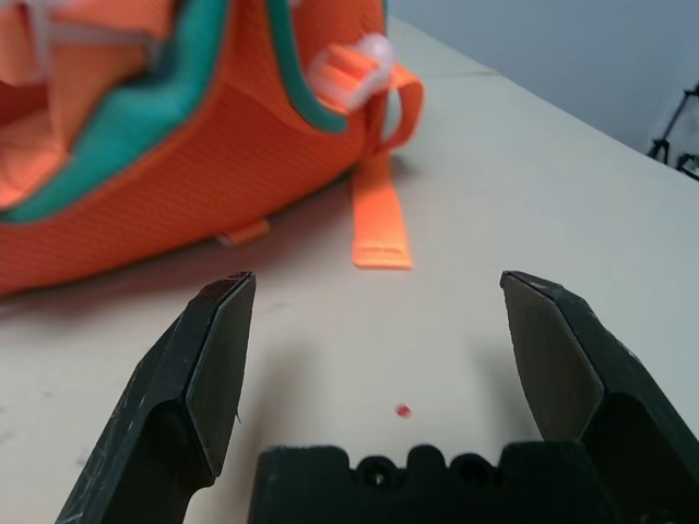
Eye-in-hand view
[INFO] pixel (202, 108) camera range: 0.127 m
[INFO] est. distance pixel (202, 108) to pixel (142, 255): 0.088 m
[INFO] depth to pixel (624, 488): 0.073 m
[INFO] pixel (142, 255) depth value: 0.188 m
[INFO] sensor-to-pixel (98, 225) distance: 0.160 m
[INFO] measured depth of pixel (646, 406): 0.070 m
